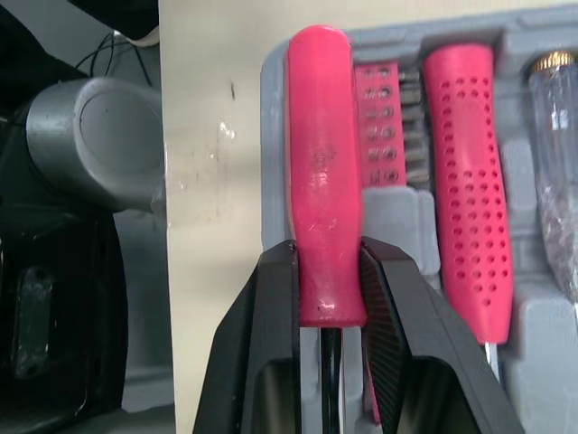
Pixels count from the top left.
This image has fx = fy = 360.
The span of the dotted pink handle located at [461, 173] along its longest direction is 10 cm.
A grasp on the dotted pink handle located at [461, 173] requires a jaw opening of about 2 cm.
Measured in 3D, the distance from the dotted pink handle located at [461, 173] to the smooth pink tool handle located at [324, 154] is 5 cm.
